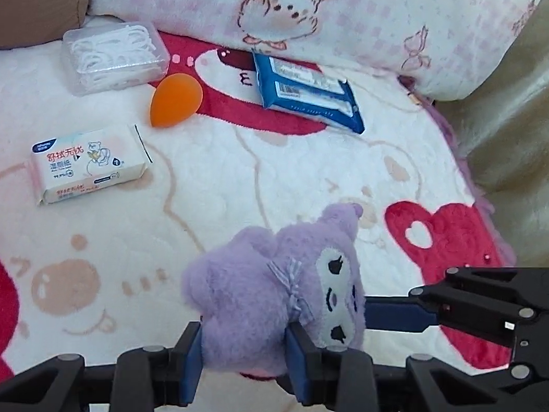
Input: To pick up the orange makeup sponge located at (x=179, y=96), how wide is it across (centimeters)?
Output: about 4.2 cm
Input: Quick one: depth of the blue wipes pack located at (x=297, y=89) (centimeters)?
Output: about 37.1 cm
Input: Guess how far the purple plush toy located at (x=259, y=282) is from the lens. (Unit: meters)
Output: about 0.148 m
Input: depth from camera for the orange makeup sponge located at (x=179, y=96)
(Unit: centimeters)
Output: about 30.4 cm
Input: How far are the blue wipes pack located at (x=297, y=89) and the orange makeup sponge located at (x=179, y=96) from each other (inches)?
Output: about 5.2 in
